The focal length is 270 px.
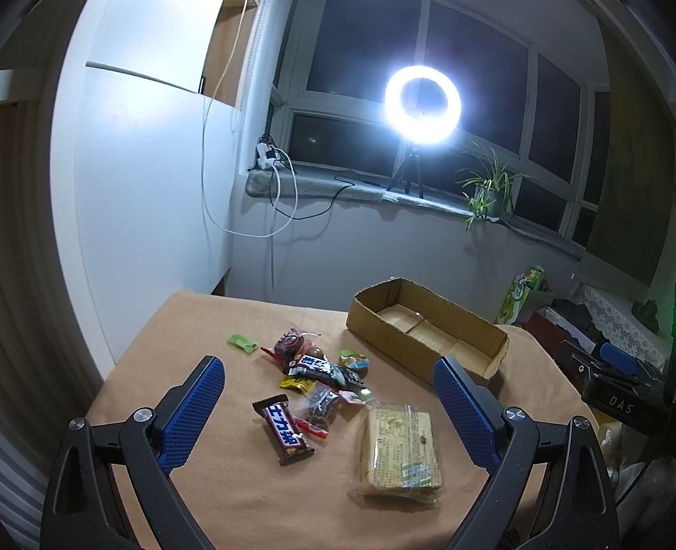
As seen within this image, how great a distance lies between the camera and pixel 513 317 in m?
0.93

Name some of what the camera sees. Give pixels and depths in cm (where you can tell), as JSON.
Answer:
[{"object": "snacks", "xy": [321, 377], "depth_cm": 33.0}, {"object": "dark bar", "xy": [283, 430], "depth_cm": 23.8}, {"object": "tan table", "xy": [247, 495], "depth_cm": 17.8}, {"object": "clear cracker pack", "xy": [400, 456]}]

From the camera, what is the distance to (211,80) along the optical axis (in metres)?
0.58

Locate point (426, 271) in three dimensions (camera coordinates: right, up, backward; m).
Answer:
(0.314, 0.014, -0.919)

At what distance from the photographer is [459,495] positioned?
0.645ft

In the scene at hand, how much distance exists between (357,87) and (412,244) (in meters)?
1.05

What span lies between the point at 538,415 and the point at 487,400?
41.0 centimetres

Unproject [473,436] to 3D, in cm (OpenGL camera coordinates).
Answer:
(4.5, -5.3, -6.9)

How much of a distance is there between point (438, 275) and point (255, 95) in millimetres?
888

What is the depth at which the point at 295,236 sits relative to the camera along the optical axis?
84.8 centimetres

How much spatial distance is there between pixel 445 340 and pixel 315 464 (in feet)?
1.11

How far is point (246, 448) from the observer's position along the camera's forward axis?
0.23 metres

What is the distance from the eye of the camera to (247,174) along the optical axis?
0.76 metres

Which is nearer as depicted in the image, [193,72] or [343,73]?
[193,72]

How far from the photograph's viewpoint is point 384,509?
18.5 cm

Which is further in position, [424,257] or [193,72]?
[424,257]

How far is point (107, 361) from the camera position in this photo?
24.7 centimetres

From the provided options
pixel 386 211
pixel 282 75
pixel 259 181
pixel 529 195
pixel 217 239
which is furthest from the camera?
pixel 529 195
